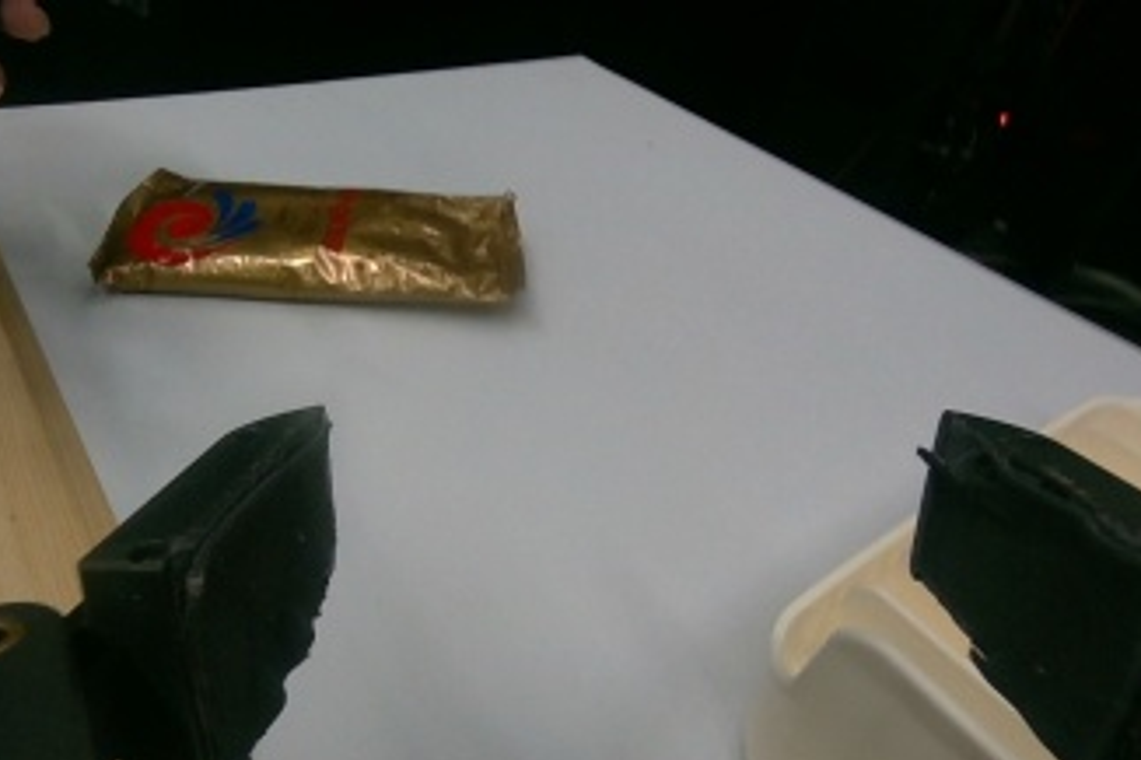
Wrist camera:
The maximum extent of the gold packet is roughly 19.6cm.
